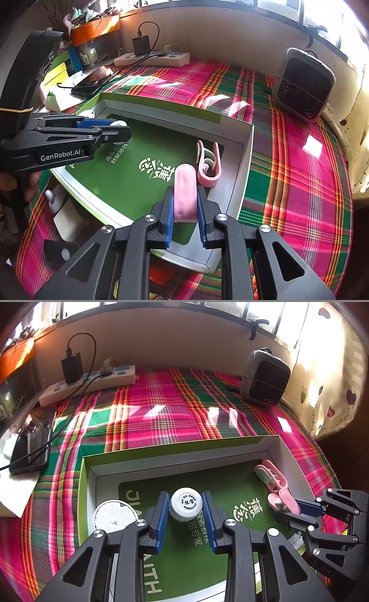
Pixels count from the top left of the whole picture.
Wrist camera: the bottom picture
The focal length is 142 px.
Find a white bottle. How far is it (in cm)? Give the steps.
Pixel: (186, 507)
Edge pixels: (172, 517), (197, 492)
Span in the image = sqrt((197 - 172)**2 + (517 - 492)**2) = 35 px
Physical span ~ 3.0 cm
Depth = focal length * physical span / span in the image = 142 * 3.0 / 35 = 12.2 cm
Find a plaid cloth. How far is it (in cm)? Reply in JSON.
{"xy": [162, 413], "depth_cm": 21.0}
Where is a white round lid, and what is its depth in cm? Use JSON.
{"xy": [114, 516], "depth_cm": 8.4}
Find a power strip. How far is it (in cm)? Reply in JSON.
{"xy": [92, 384], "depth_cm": 22.4}
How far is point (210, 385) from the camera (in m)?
0.315
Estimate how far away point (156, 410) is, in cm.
21.2
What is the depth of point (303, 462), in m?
0.207
